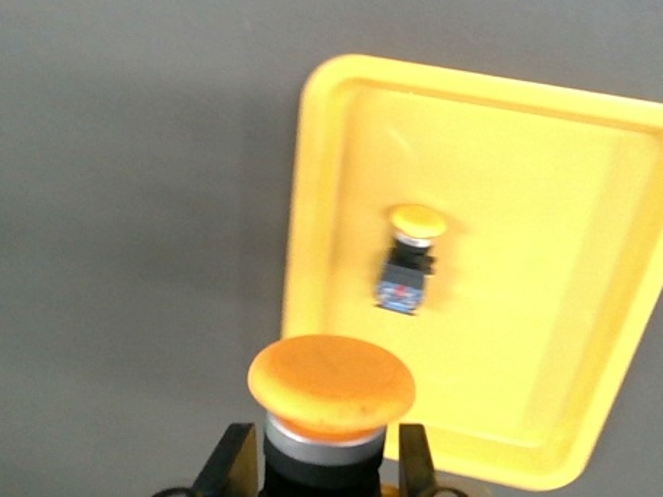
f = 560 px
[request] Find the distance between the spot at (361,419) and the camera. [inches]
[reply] 4.6 in
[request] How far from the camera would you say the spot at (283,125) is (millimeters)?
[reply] 421 mm
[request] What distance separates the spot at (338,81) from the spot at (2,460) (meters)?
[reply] 0.596 m
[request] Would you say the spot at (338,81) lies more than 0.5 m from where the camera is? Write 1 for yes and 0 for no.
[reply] 0
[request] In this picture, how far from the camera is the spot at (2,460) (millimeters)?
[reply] 651 mm
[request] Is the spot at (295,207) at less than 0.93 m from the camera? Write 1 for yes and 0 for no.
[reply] 1
